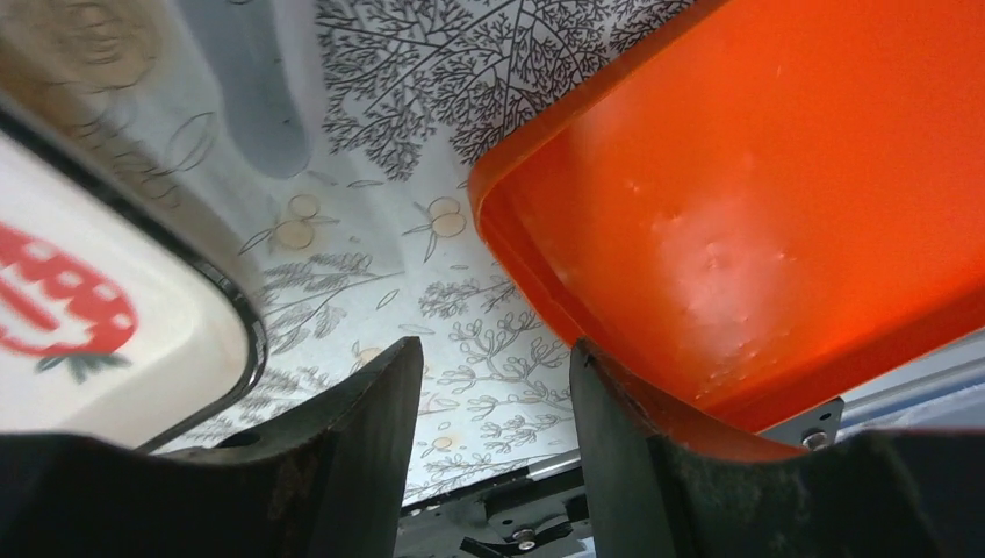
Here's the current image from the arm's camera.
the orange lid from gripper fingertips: 97mm
